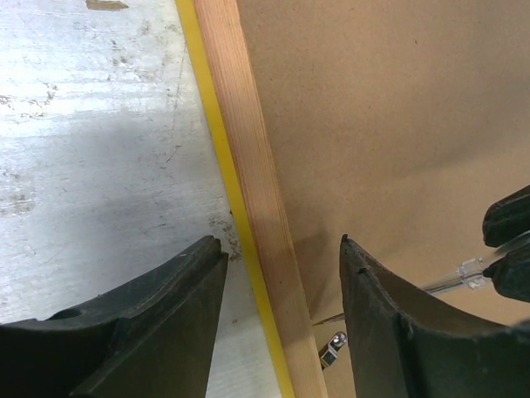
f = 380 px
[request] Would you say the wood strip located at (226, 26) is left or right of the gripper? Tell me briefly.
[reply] From the hand's current position, the wood strip located at (226, 26) is to the left.
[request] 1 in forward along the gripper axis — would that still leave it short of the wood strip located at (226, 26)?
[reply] yes
